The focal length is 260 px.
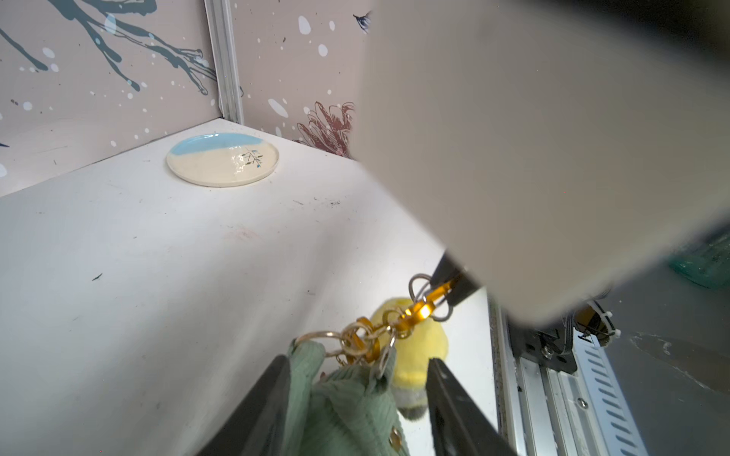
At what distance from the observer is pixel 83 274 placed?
298mm

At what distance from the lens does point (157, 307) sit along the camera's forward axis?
11.13 inches

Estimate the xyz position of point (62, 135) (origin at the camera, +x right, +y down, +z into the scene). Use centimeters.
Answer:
(-51.5, -14.2, 44.1)

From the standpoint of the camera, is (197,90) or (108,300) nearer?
(108,300)

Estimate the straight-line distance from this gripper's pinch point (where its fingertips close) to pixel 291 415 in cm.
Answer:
3.3

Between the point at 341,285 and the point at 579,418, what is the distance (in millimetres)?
284

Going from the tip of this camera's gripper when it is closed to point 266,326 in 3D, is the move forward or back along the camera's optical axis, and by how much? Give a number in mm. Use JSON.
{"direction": "forward", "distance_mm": 190}

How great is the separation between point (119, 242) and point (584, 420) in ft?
1.901

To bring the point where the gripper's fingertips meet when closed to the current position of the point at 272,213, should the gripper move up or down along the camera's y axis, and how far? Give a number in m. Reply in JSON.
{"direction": "up", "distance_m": 0.065}

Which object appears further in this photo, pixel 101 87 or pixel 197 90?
pixel 197 90

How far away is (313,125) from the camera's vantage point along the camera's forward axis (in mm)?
702

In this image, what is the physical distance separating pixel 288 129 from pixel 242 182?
315mm

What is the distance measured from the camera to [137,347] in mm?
249

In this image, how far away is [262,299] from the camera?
0.309m

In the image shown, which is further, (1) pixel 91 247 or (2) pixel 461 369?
(1) pixel 91 247

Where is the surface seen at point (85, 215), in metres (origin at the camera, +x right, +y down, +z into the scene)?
(-0.395, -0.010, 0.367)

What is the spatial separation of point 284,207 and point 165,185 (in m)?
0.209

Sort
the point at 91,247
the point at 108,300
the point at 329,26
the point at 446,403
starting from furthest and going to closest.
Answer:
the point at 329,26 → the point at 91,247 → the point at 108,300 → the point at 446,403

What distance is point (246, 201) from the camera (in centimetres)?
44.5

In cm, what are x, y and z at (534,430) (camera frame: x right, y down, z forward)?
(17.0, 19.0, 25.1)

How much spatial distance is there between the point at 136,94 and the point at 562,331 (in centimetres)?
84.3

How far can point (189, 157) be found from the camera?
0.508 m

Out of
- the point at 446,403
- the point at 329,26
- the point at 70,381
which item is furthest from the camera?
the point at 329,26

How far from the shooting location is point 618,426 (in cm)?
26.3

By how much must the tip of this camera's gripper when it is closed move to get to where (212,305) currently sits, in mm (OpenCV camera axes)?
(-170, 38, 199)

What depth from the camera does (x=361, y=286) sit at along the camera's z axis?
0.347 m

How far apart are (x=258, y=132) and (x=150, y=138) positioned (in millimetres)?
232
